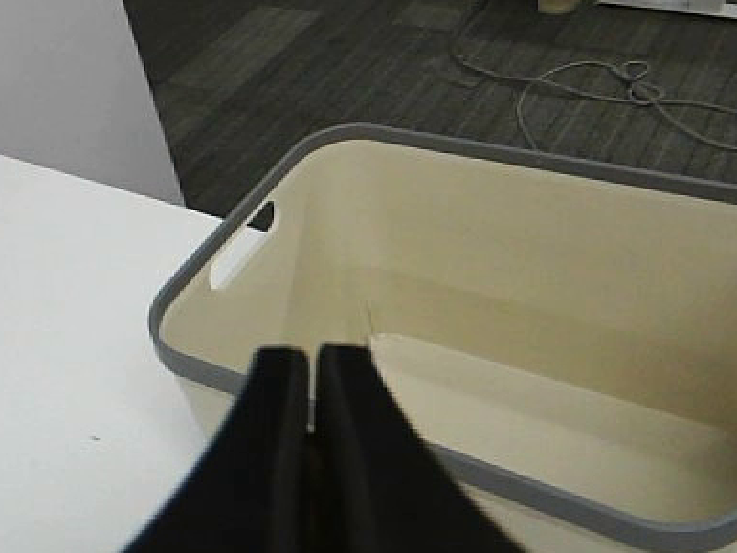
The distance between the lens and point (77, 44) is 1.373 m.
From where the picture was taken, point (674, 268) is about 0.655 m away.
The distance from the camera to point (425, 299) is 0.794 m.
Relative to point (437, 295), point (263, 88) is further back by 1.856 m.
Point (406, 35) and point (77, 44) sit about 1.528 m from each other.
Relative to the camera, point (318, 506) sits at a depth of 0.108 m.
